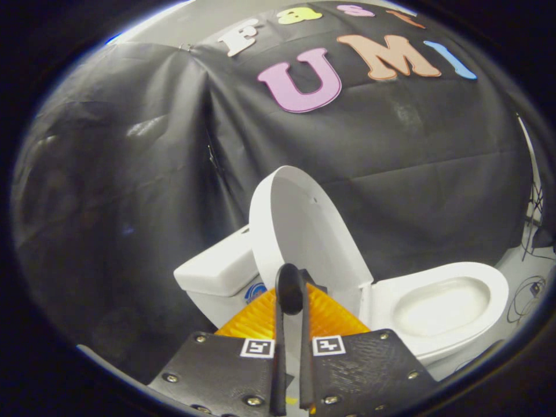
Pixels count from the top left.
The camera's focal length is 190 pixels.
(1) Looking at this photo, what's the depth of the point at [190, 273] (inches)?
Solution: Seen from the camera, the point at [190, 273] lies at a depth of 7.5 in.
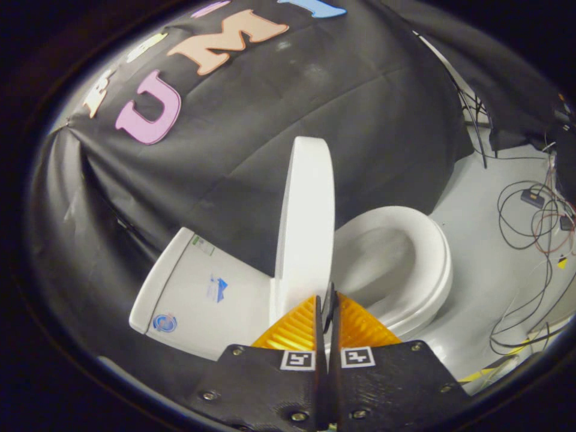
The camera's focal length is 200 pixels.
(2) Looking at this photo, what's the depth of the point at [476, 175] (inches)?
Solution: Seen from the camera, the point at [476, 175] lies at a depth of 25.2 in.
